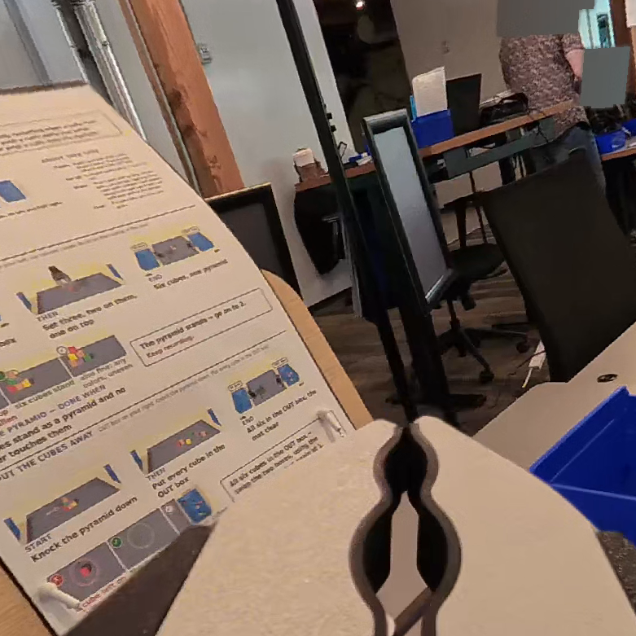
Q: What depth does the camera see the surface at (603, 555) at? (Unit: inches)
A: 3.2 inches.
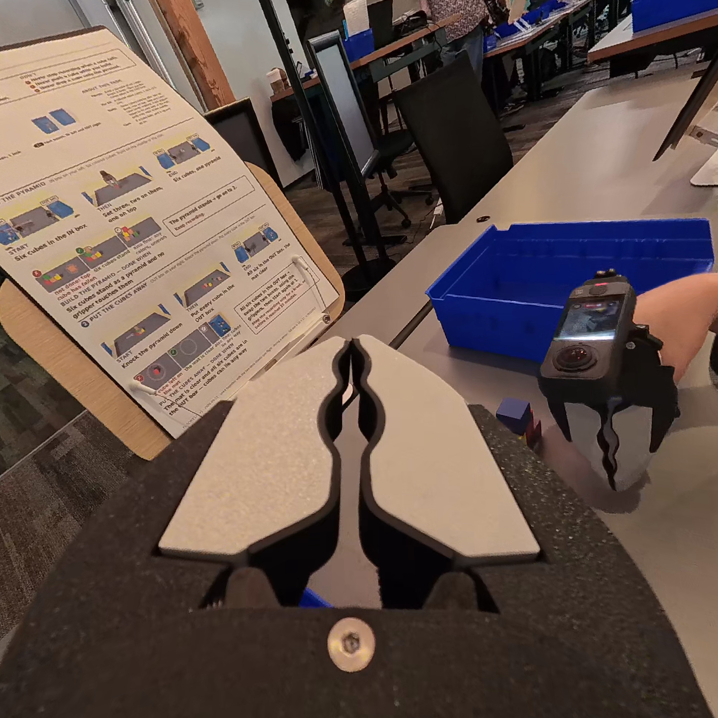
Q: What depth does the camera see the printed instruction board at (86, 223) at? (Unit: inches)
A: 15.6 inches.
